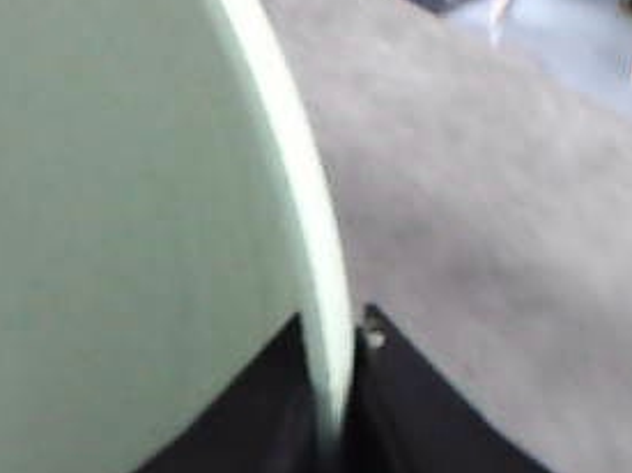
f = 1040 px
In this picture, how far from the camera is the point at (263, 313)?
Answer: About 0.153m.
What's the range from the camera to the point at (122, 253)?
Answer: Somewhere near 0.167m.
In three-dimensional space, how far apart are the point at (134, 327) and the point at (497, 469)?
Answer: ~0.090m
